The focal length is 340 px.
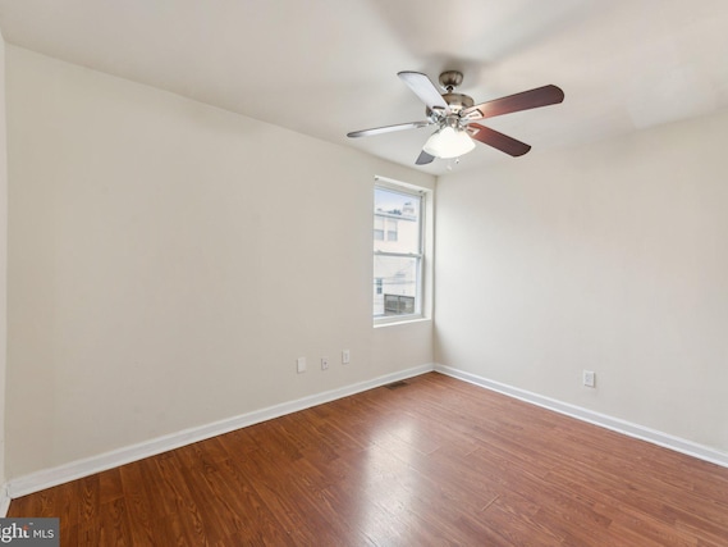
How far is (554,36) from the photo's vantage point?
161cm

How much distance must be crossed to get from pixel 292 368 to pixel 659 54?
10.4 feet

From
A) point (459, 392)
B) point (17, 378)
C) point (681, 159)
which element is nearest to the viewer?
point (17, 378)

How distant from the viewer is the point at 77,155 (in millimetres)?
2064

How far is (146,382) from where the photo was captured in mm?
2310

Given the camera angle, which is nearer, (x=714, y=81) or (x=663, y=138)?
(x=714, y=81)

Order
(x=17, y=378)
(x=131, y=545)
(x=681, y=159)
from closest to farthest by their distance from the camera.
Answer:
1. (x=131, y=545)
2. (x=17, y=378)
3. (x=681, y=159)

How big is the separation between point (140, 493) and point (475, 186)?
3669 mm

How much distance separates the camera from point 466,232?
372cm

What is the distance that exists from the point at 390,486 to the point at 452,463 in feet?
1.56

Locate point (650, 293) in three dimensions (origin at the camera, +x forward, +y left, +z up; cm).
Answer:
(246, -216, -15)

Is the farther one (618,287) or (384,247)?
(384,247)

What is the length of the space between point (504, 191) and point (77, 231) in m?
3.39

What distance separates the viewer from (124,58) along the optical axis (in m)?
1.97

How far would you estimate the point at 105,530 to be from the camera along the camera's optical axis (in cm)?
167

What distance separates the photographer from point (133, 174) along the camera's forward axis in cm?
223

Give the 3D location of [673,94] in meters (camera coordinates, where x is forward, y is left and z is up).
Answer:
(2.02, -1.93, 1.11)

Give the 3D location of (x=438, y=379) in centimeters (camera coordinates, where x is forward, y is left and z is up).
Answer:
(379, -84, -119)

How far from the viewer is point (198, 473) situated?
2.12 m

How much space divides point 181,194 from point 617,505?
10.6ft

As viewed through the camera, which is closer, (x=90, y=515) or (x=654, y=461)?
(x=90, y=515)

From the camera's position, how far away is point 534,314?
3148 millimetres

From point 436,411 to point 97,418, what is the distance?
2.42 meters
